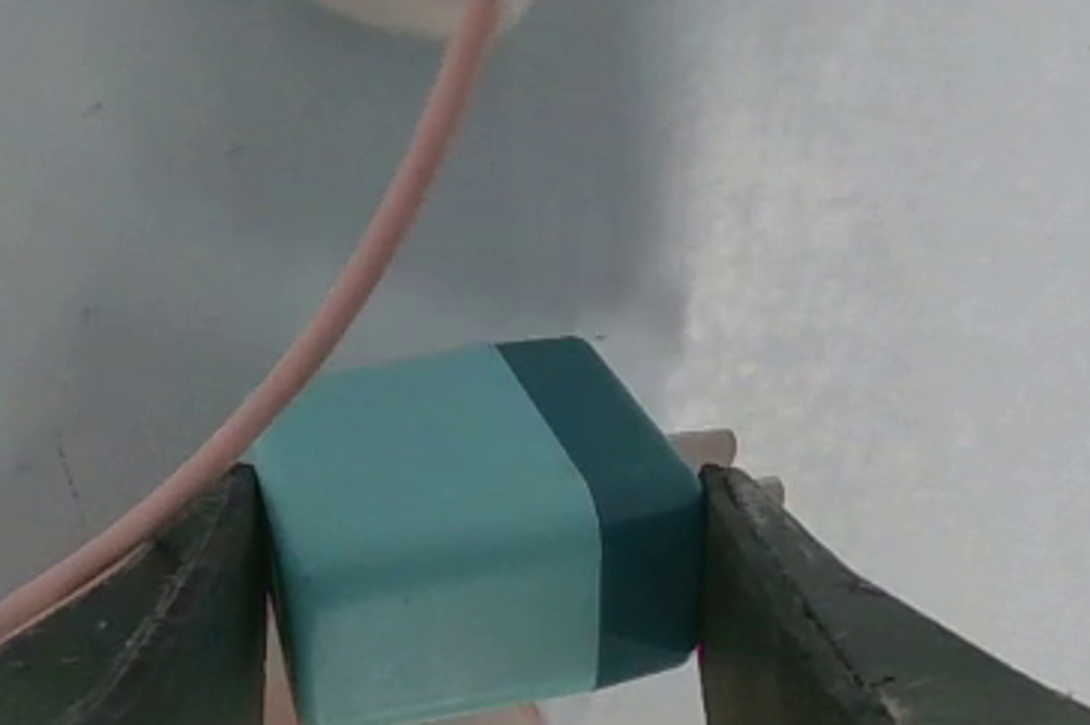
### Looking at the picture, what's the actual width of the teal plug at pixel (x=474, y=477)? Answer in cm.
4.3 centimetres

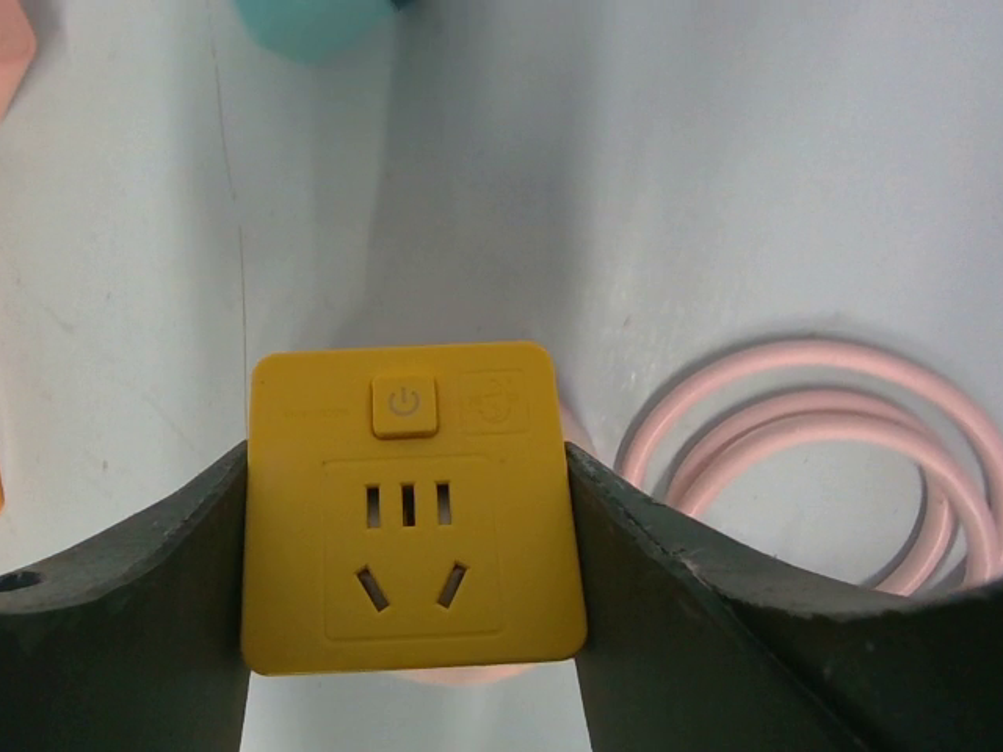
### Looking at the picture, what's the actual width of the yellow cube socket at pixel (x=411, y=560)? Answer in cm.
5.6 centimetres

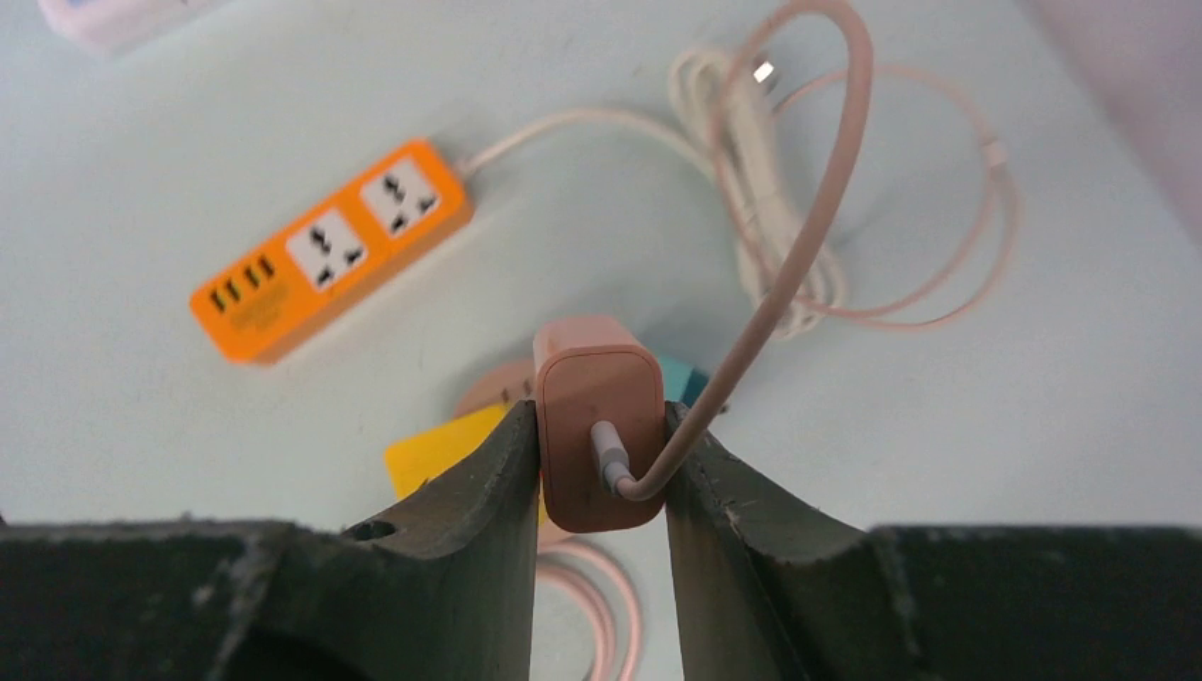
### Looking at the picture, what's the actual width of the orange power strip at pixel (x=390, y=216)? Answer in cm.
5.3 centimetres

